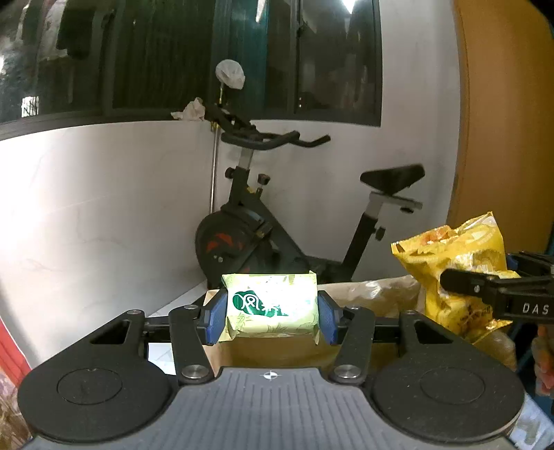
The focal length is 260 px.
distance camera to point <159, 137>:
111.7 centimeters
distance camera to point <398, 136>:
98.8 centimeters
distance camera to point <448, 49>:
71.8 centimeters
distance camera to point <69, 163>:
74.4 centimeters
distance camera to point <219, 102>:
141.6 centimeters
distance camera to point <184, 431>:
3.9 centimeters
